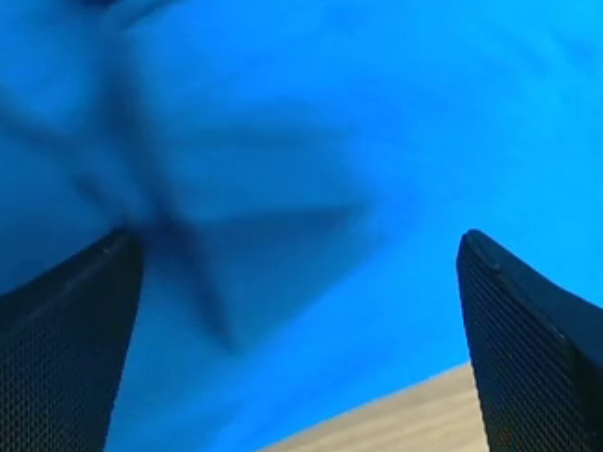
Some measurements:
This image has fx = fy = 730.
The photo places the point at column 503, row 60 at a depth of 177 millimetres.
The point at column 531, row 348 appears at a camera distance of 98 millimetres.
Between the point at column 45, row 391 and the point at column 553, row 118, the one that lies farther from the camera is the point at column 553, row 118.
The distance between the lens and the point at column 335, row 425 is 204 millimetres.
